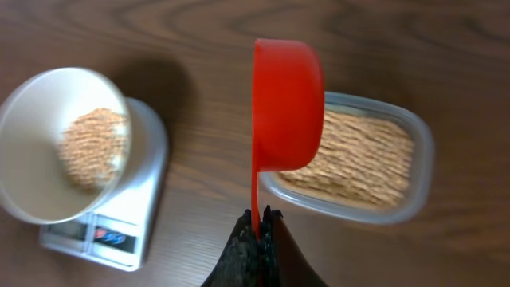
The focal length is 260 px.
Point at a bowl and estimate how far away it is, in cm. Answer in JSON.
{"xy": [66, 92], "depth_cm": 31.3}
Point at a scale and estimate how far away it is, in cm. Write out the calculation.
Location: (105, 236)
Edge pixels: (83, 258), (165, 135)
Size in the image = √((165 - 83)² + (258 - 135)²) = 148 px
Real size ≈ 19.7 cm
Depth = focal length × real size / size in the image = 260 × 19.7 / 148 = 34.6 cm
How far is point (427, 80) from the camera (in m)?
0.32
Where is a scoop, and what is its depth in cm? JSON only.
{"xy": [288, 114], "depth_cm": 9.4}
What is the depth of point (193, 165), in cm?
35.1
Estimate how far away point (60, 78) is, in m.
0.29
